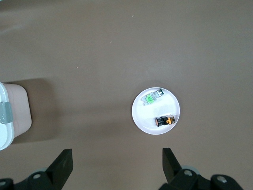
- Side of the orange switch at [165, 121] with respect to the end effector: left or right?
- right
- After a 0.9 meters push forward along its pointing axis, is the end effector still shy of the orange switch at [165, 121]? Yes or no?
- no
